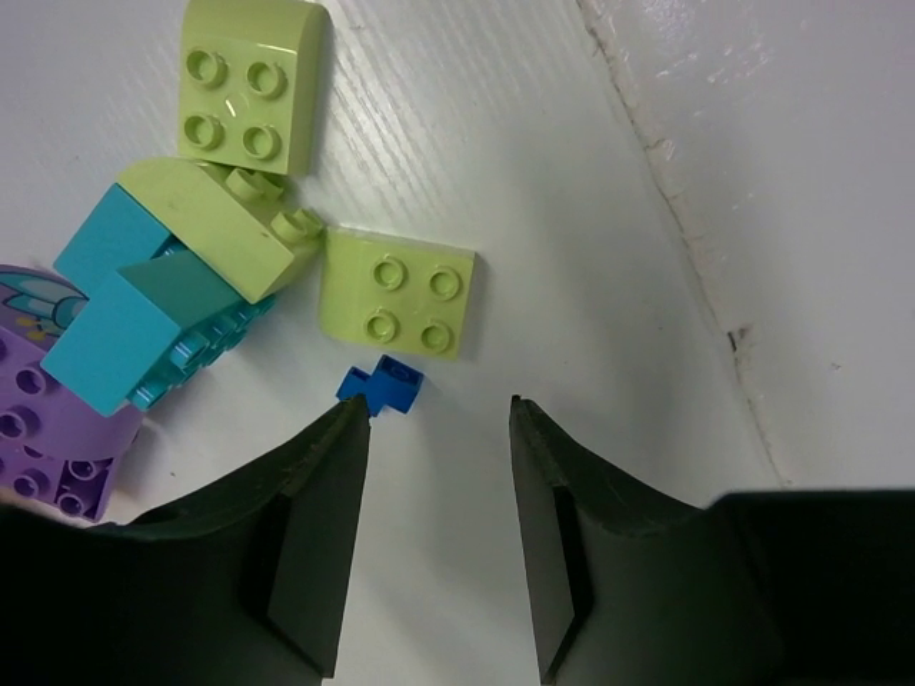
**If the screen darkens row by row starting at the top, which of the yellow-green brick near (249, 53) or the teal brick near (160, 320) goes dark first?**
the yellow-green brick

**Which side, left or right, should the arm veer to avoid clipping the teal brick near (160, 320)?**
right

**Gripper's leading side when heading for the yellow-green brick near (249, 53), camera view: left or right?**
left

